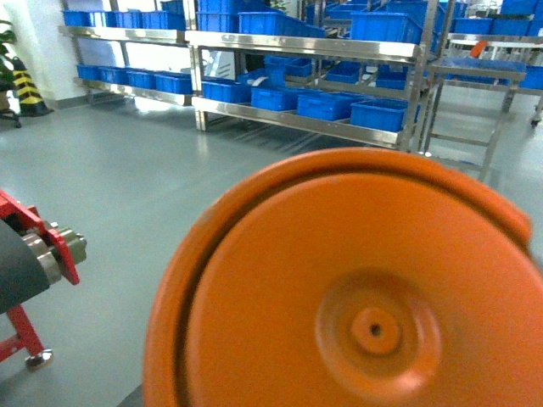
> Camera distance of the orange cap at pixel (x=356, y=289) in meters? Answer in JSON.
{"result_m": 0.104}
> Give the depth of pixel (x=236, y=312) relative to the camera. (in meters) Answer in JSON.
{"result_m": 0.100}
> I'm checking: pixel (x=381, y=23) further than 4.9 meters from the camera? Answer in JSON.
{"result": false}
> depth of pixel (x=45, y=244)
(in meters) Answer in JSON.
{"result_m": 0.512}
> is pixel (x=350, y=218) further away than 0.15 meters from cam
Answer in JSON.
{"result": false}
